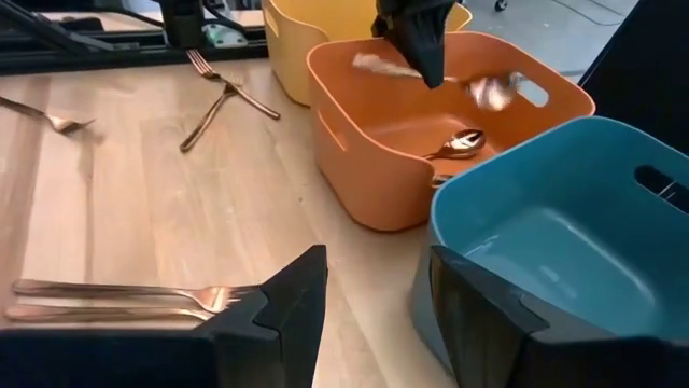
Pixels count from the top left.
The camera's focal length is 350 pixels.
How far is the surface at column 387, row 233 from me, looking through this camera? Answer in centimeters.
about 35.1cm

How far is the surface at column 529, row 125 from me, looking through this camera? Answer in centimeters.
about 43.0cm

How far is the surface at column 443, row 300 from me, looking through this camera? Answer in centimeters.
about 9.3cm

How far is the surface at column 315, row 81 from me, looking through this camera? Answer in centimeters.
about 30.7cm

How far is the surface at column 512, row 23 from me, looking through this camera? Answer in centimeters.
about 315.4cm

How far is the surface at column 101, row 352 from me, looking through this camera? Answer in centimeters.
about 3.5cm

